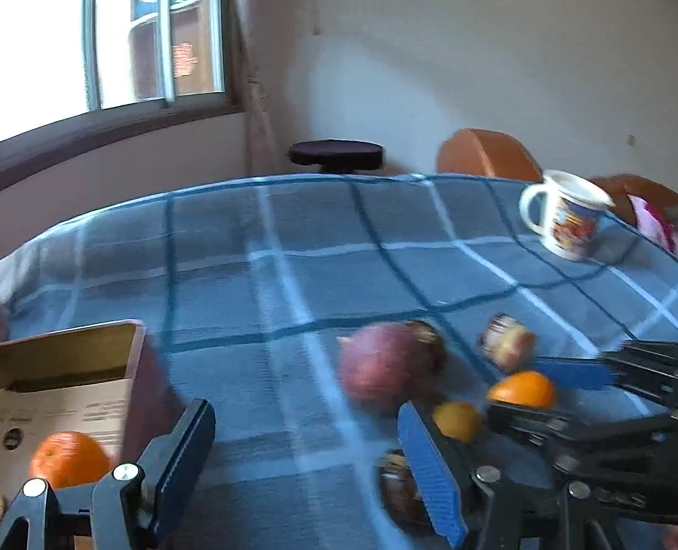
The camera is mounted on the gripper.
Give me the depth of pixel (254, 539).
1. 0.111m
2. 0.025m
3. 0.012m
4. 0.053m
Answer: 1. 0.111m
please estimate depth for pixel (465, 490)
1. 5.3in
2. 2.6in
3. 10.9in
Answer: 2. 2.6in
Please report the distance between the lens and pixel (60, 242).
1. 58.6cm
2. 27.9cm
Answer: 2. 27.9cm
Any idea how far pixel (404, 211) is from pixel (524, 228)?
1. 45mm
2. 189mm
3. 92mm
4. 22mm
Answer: 2. 189mm
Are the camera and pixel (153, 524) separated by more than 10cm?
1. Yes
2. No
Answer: 2. No
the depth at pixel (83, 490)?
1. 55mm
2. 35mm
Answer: 1. 55mm
